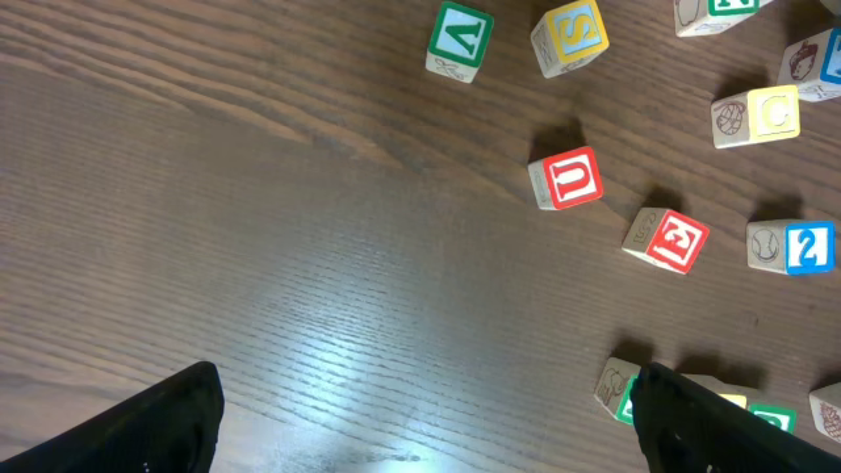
Prompt: how far to the cube @ <463, 25> from the fingertips
I need it in centimeters. Digits only.
Response: 20.4

